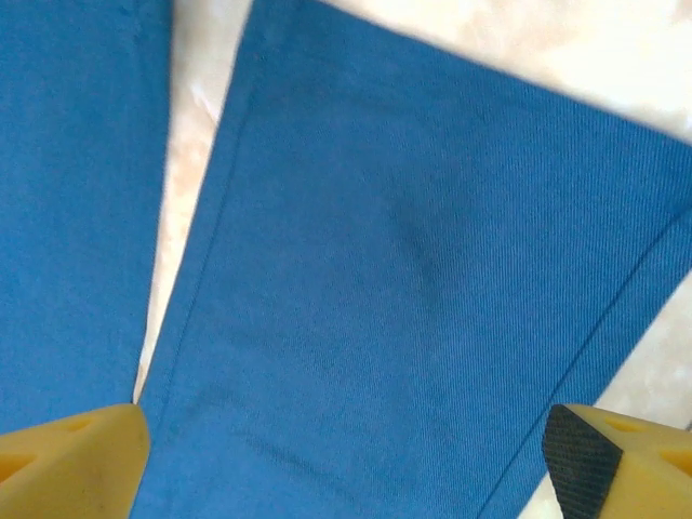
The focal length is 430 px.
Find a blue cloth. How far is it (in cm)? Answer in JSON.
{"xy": [436, 248], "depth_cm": 20.5}
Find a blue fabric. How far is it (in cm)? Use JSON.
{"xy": [84, 64], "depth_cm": 23.6}
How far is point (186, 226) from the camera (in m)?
0.244
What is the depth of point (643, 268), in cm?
18.1
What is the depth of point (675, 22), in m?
0.159
